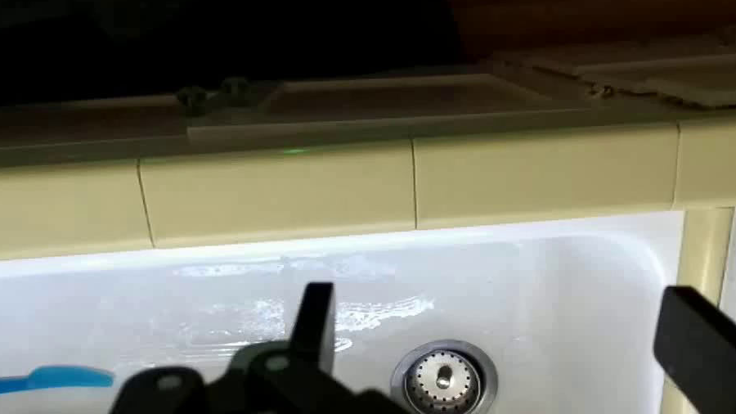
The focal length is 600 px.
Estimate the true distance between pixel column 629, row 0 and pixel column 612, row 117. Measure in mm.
About 293 mm.
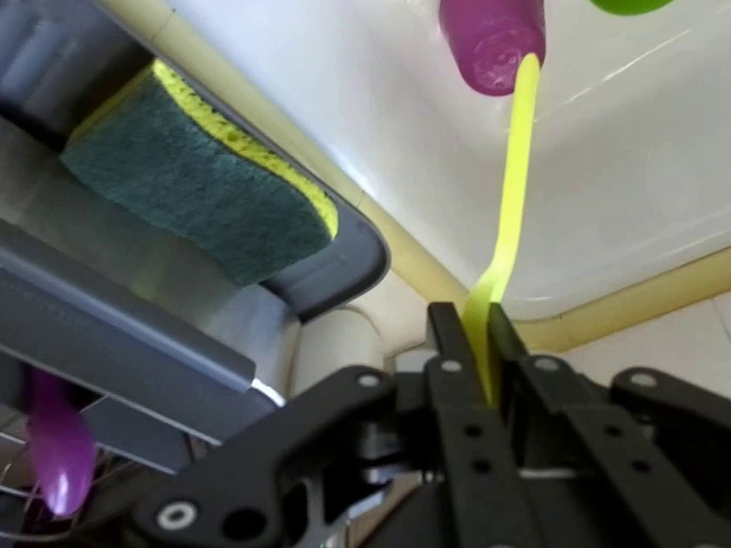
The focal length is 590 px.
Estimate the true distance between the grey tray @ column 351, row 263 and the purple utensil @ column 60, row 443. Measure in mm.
About 175 mm.
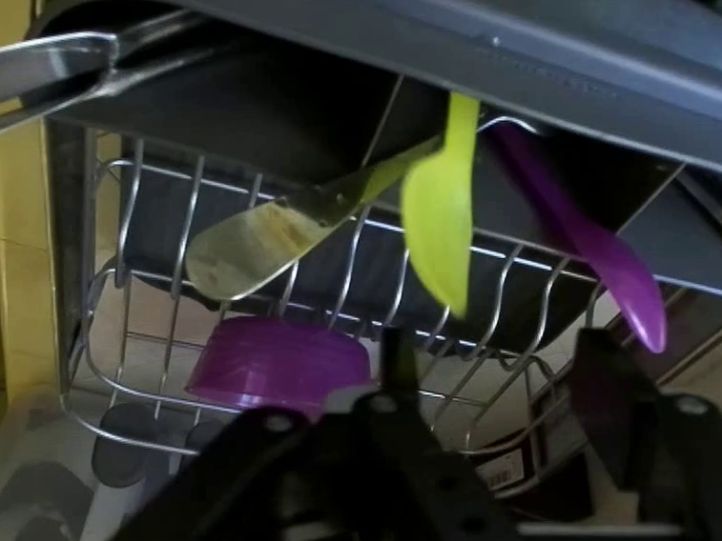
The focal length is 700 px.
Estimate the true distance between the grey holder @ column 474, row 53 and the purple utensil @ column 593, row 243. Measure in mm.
About 78 mm.
